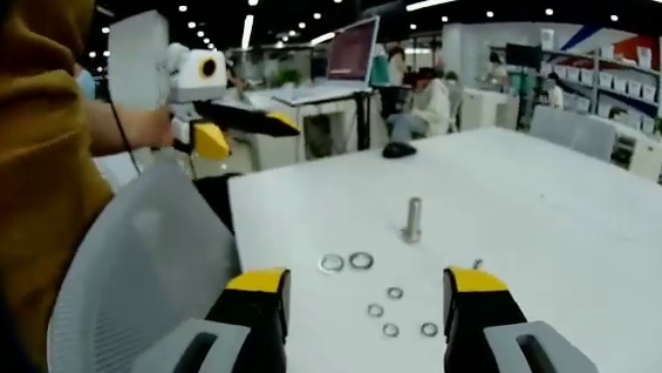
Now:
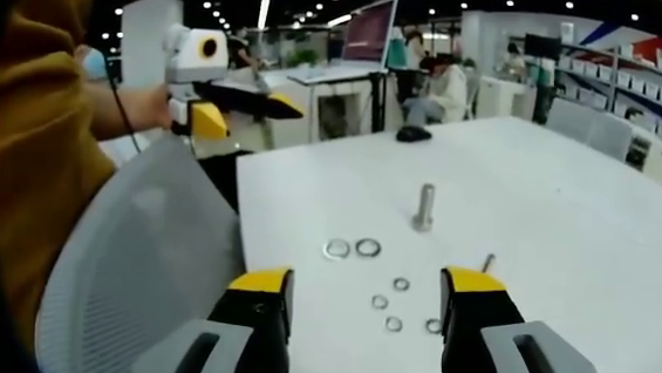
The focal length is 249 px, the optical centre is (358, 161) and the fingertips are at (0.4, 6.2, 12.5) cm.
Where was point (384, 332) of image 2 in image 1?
[381, 338]
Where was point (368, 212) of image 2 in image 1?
[357, 228]
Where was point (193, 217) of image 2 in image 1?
[189, 238]
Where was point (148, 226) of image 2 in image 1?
[146, 248]
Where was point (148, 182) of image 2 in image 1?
[146, 204]
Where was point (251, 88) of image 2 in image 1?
[248, 107]
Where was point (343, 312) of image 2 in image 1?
[341, 321]
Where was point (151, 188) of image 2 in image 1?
[149, 210]
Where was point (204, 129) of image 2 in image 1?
[206, 148]
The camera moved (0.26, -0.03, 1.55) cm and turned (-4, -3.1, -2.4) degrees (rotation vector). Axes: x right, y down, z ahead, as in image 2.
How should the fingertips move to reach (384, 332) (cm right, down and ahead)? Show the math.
Match in image 1: (381, 338)
Lens distortion: too large to triangulate
Estimated depth ≈ 19.4 cm
Right of the camera ≈ 2.5 cm
Down from the camera ≈ 16.2 cm
Offset = (right, down, depth) − fingertips = (2.5, 16.2, 19.4) − (0.4, 6.2, 12.5) = (2.1, 10.0, 6.9) cm
Between the fingers? no
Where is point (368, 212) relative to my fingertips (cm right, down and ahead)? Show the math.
Match in image 1: (357, 228)
Lens distortion: small
Corrected for the turn = (357, 228) rotated by (4, 3.1, 2.4) degrees = (368, 210)
Parallax in y = 210 − 212 = -2 px, too small to triangulate
Estimated depth ≈ 37.5 cm
Right of the camera ≈ 1.6 cm
Down from the camera ≈ 7.9 cm
Offset = (right, down, depth) − fingertips = (1.6, 7.9, 37.5) − (0.4, 6.2, 12.5) = (1.2, 1.7, 25.0) cm
Between the fingers? no
